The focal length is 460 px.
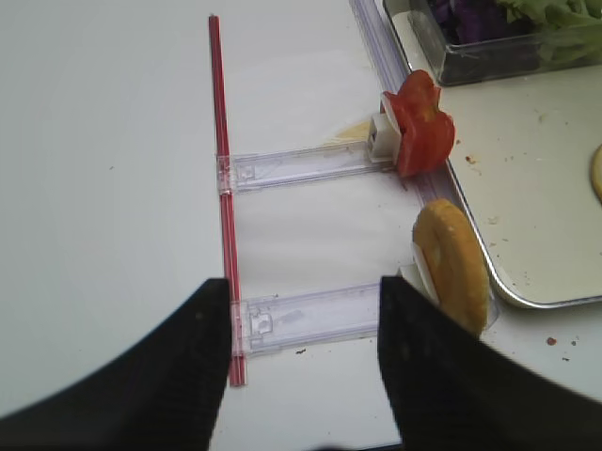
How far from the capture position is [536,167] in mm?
352

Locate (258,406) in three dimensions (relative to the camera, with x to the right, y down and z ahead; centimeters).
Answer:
(-2.6, 12.2, 27.9)

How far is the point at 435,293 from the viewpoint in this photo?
0.859 ft

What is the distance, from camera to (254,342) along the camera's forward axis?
29.6 cm

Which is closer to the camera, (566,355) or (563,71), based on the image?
(566,355)

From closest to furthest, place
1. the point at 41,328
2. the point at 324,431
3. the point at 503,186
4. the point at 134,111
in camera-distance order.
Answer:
1. the point at 324,431
2. the point at 41,328
3. the point at 503,186
4. the point at 134,111

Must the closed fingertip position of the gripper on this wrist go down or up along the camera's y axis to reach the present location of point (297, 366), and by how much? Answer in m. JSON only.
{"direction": "down", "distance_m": 0.074}

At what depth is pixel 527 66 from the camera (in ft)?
1.280

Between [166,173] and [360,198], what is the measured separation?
151 mm

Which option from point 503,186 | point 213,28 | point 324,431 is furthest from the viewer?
point 213,28

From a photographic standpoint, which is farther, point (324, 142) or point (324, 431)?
point (324, 142)

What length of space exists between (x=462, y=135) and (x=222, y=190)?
194 mm

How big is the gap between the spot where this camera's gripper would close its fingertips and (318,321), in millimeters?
187

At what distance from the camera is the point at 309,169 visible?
0.361 m

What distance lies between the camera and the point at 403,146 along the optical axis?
322 millimetres

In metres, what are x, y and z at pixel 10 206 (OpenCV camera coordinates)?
(-0.220, 0.001, 0.351)

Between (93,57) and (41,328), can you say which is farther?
(93,57)

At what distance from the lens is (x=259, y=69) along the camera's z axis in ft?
1.364

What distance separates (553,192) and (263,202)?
0.214 m

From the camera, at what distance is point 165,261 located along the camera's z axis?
0.324 m

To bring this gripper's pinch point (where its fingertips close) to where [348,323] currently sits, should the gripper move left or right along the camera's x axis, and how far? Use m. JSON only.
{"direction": "right", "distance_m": 0.029}

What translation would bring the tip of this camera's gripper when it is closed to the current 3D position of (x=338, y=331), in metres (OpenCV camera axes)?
(0.022, 0.054, 0.177)

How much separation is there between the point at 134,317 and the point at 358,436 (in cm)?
16.0

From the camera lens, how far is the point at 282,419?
0.276m

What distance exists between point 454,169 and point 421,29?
0.143m

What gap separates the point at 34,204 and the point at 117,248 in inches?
3.13

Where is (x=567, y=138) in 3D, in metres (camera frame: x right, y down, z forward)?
(0.208, -0.052, 0.364)
